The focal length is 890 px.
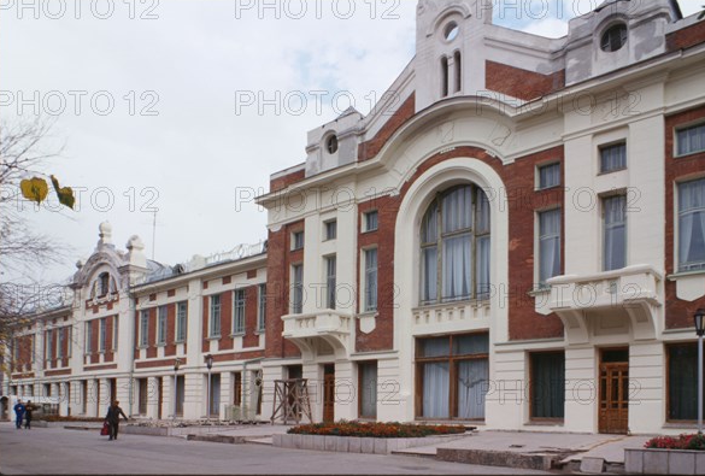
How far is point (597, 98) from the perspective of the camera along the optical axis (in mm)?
25234

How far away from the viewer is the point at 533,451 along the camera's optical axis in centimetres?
1992

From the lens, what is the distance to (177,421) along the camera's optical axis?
40.6m

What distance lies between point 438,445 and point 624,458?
248 inches

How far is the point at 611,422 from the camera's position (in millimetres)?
23759

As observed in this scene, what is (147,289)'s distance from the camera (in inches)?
1878

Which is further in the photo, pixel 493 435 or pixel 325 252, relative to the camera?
pixel 325 252

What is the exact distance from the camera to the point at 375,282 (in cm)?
3263

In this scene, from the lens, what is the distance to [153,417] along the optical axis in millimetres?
46345

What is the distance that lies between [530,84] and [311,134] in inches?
445

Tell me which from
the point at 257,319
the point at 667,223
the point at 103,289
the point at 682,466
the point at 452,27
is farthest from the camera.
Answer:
the point at 103,289

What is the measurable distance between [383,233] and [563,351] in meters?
8.95

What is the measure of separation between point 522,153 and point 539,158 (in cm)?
69

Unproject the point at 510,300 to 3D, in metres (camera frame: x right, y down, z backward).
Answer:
(4.85, 1.92, -27.19)

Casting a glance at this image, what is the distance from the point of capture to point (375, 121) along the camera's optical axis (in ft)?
110

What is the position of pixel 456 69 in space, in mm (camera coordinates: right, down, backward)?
(3527, -5742, -30107)

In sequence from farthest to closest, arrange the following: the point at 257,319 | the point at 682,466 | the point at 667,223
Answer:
1. the point at 257,319
2. the point at 667,223
3. the point at 682,466

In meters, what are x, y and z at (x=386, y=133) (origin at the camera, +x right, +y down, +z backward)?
(1.26, -3.92, -33.05)

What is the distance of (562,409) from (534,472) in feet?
26.7

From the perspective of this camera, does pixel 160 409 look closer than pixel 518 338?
No

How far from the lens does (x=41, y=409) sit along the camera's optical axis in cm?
4998

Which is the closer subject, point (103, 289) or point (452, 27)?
point (452, 27)

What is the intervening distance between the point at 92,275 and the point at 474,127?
32205mm
